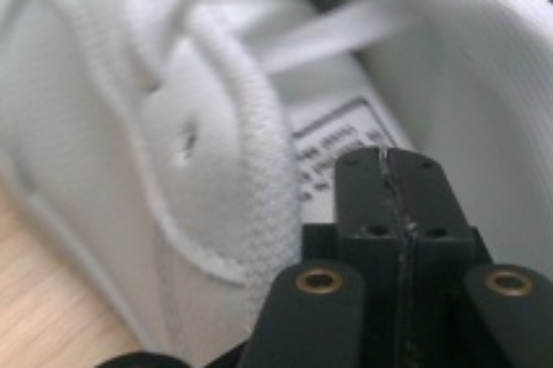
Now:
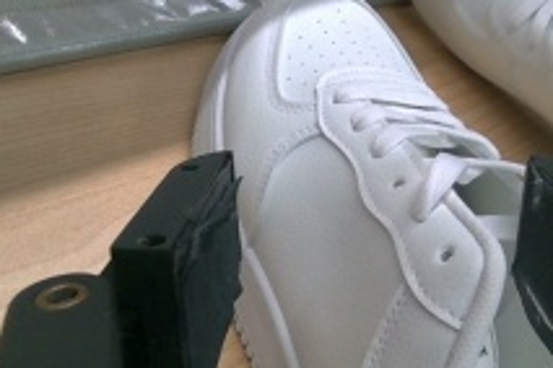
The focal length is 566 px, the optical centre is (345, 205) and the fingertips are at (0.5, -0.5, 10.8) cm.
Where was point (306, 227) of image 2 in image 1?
[62, 140]
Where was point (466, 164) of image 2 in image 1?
out of view
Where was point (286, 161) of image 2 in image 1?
[7, 50]
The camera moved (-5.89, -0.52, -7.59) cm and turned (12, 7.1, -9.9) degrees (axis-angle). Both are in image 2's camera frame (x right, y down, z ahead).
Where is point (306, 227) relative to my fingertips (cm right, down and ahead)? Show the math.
Same point in image 1: (62, 140)
Lens distortion: small
With the camera's turn undone = (62, 140) rotated by (-12, -7.1, 9.9) degrees = (-21, 201)
Shift in x = -21 - 306 = -327 px
Pixels from centre = -21 - 345 = -366 px
Depth = (focal length · move right - pixels from centre · move ahead) / shift = (566 · (-5.89) - (-366) · (-7.59)) / (-327) = (-3333.74 - 2777.94) / (-327) = -6111.68 / (-327) = 18.7 cm
Right of the camera = (x - centre x) · depth / focal length = (306 - 345) · 18.7 / 566 = -1.3 cm
Down from the camera = (y - centre y) · depth / focal length = (227 - 205) · 18.7 / 566 = 0.7 cm
Offset = (right, down, depth) - fingertips = (-1.3, 0.7, 18.7) - (0.5, -0.5, 10.8) = (-1.8, 1.2, 7.9) cm
Between the fingers? no
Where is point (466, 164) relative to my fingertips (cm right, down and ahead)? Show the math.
Same point in image 1: out of view, so can't triangulate
Depth by eye ≈ 17.2 cm
Right of the camera = (x - centre x) · depth / focal length = (466 - 345) · 17.2 / 566 = 3.7 cm
Down from the camera = (y - centre y) · depth / focal length = (164 - 205) · 17.2 / 566 = -1.2 cm
Offset = (right, down, depth) - fingertips = (3.7, -1.2, 17.2) - (0.5, -0.5, 10.8) = (3.2, -0.7, 6.4) cm
Between the fingers? no
